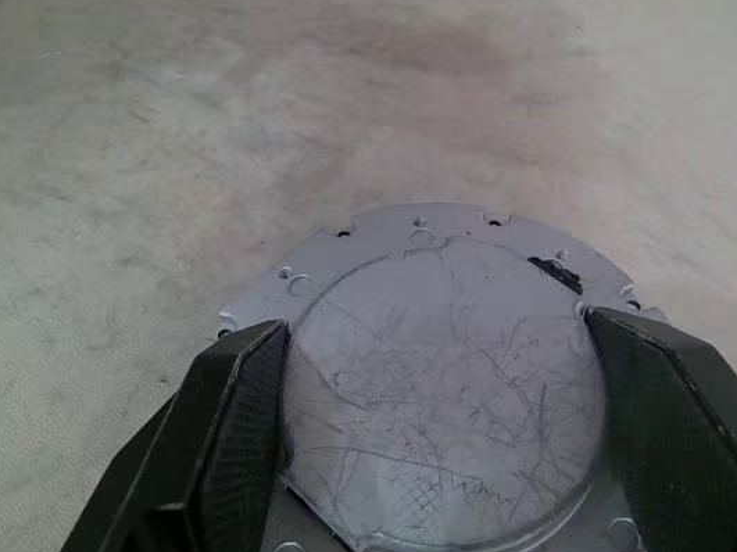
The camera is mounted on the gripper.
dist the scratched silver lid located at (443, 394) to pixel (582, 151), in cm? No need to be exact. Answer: 12 centimeters
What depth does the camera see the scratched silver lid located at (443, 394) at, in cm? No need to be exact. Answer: 9 centimeters
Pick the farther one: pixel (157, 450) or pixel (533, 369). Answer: Pixel (533, 369)
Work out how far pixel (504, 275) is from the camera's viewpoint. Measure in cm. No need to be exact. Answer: 11 centimeters
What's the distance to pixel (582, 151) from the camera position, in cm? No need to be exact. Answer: 18 centimeters
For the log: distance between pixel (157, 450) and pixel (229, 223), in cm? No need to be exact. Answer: 11 centimeters
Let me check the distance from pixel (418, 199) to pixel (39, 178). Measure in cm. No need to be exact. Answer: 12 centimeters
